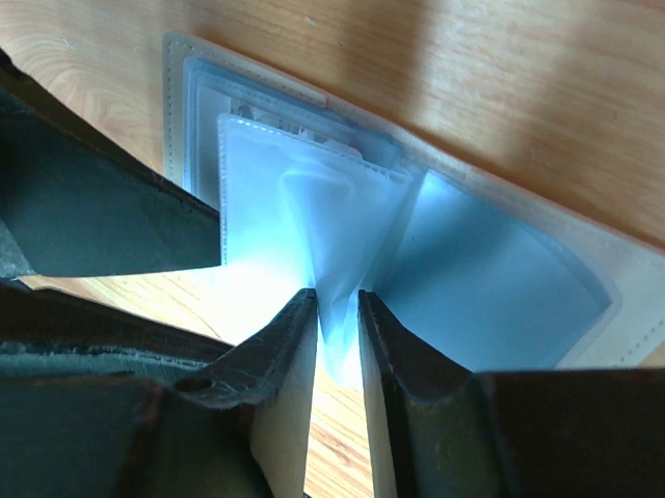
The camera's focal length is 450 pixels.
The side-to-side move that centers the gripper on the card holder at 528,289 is 2 in to the right.
